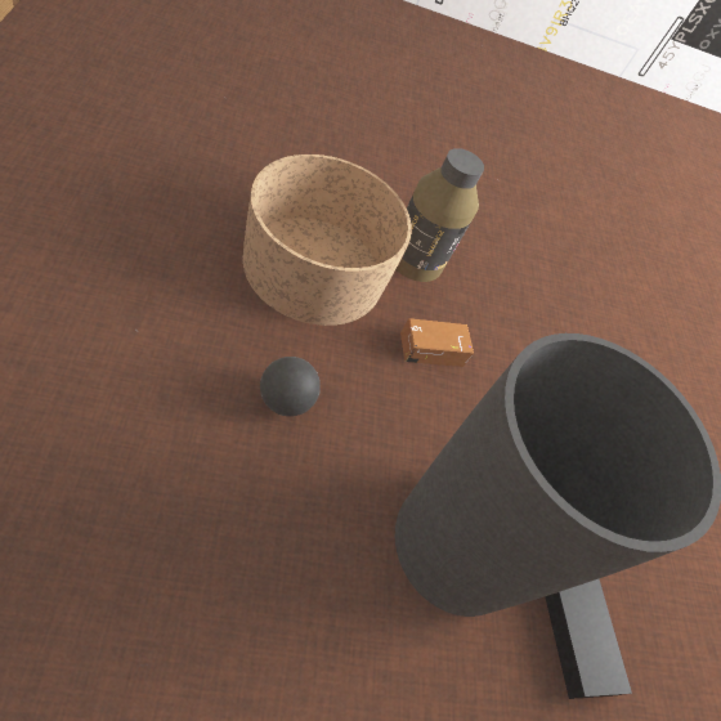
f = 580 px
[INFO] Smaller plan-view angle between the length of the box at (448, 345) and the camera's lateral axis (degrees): 5°
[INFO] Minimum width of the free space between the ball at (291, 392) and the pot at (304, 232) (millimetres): 51 millimetres
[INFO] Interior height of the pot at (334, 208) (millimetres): 63 millimetres
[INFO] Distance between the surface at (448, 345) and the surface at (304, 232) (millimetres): 160 millimetres
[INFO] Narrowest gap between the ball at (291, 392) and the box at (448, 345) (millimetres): 83 millimetres
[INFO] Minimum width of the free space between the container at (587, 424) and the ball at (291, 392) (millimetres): 84 millimetres
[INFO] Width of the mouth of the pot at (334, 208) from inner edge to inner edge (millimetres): 116 millimetres
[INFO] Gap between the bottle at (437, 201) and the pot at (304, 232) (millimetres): 10 millimetres
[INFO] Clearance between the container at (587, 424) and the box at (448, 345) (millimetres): 94 millimetres
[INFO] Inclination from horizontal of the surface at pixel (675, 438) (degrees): 89°
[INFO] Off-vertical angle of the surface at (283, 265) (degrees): 1°
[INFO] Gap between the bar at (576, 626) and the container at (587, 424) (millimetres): 10 millimetres
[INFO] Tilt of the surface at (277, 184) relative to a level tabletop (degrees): 89°
